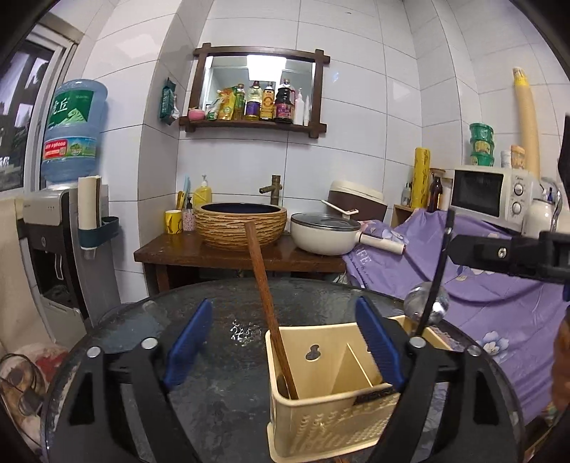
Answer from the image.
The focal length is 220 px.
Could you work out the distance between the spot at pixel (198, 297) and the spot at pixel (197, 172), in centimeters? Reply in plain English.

A string stretched from the spot at pixel (198, 297) to the spot at pixel (197, 172) would measure 82.2 centimeters.

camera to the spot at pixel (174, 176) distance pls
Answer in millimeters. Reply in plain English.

The spot at pixel (174, 176) sits 1021 millimeters from the camera.

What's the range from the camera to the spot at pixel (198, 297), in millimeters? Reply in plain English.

The z-distance from the camera to the spot at pixel (198, 297) is 467 millimeters.

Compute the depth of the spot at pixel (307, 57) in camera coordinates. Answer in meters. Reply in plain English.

The distance from the camera to the spot at pixel (307, 57) is 0.912 meters.

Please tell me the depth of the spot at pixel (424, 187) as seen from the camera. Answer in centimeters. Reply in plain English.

The spot at pixel (424, 187) has a depth from the camera of 102.1 centimeters.

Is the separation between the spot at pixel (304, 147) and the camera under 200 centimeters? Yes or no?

yes

